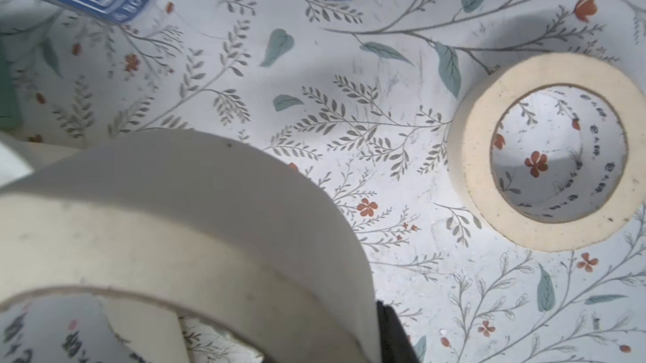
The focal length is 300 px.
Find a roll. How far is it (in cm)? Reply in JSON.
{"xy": [561, 106], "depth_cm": 21.5}
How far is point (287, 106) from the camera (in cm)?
23.2
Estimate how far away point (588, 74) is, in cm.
18.1
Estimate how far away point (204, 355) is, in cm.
25.4
